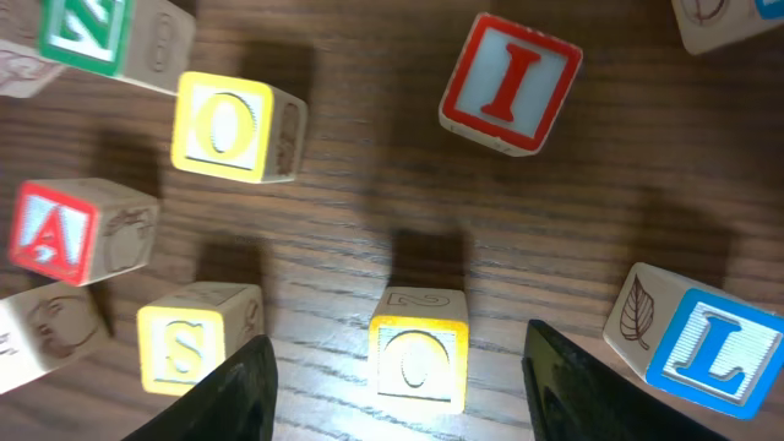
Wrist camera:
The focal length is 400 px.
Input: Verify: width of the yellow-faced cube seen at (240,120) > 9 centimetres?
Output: No
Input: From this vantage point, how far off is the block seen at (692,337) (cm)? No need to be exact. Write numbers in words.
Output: Eleven centimetres
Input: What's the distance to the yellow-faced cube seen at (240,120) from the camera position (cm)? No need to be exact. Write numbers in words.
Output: Twelve centimetres
